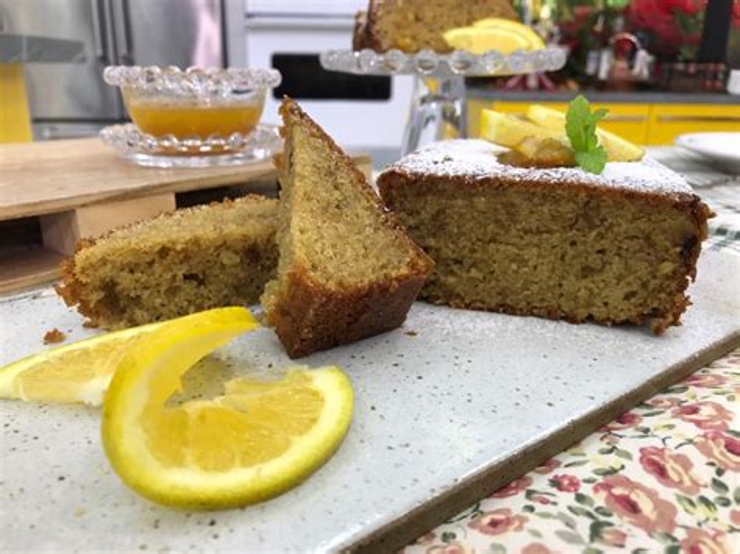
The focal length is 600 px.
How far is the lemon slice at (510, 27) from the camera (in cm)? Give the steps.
Edge pixels: (483, 18), (545, 46)
Physical size ≈ 4.8 cm
Size in pixels = √((545 - 483)² + (46 - 18)²) = 68 px
Depth = focal length × physical size / size in pixels = 600 × 4.8 / 68 = 42.4 cm
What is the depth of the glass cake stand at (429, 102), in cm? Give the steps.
Edge pixels: (321, 64), (566, 61)
Physical size ≈ 16.8 cm
Size in pixels = √((566 - 321)² + (64 - 61)²) = 245 px
Depth = focal length × physical size / size in pixels = 600 × 16.8 / 245 = 41.1 cm
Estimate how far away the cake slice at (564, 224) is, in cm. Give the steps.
Edge pixels: (379, 193), (707, 232)
Physical size ≈ 14.5 cm
Size in pixels = √((707 - 379)² + (232 - 193)²) = 330 px
Depth = focal length × physical size / size in pixels = 600 × 14.5 / 330 = 26.4 cm
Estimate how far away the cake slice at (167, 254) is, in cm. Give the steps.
Edge pixels: (57, 285), (277, 245)
Physical size ≈ 9.5 cm
Size in pixels = √((277 - 57)² + (285 - 245)²) = 224 px
Depth = focal length × physical size / size in pixels = 600 × 9.5 / 224 = 25.4 cm
